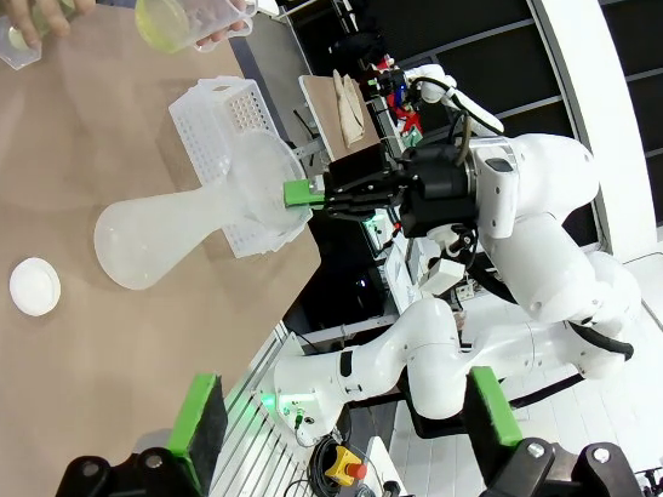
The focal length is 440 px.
Query: Ranking the point at (144, 156) and the small white round cap at (36, 286) by distance from the camera, which comes out farther?
Result: the point at (144, 156)
Query: What's the 3D distance the point at (144, 156) to the small white round cap at (36, 286) in m?
Result: about 0.26 meters
Query: Is the point at (355, 28) located more distant from the camera compared to the point at (27, 367)? True or false?
Result: true
